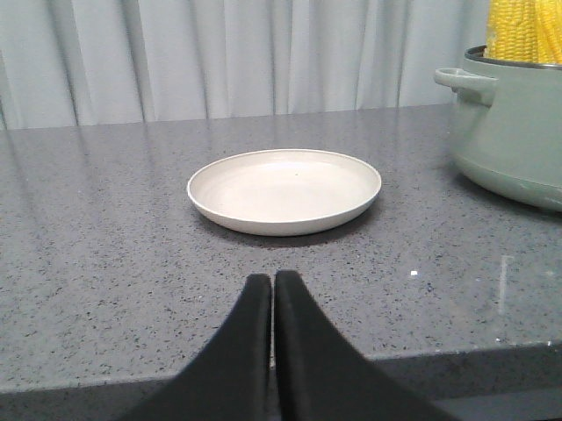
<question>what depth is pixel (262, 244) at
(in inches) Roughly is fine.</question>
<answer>Around 15 in</answer>
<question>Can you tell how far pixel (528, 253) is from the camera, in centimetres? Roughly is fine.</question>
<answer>Around 35 cm</answer>
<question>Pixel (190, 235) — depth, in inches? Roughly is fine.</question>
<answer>Around 16 in</answer>
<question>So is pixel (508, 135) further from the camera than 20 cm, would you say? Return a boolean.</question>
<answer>True</answer>
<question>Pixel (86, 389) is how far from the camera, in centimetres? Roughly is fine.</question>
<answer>Around 25 cm</answer>
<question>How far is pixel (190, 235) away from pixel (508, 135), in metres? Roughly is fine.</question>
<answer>Around 0.30 m</answer>
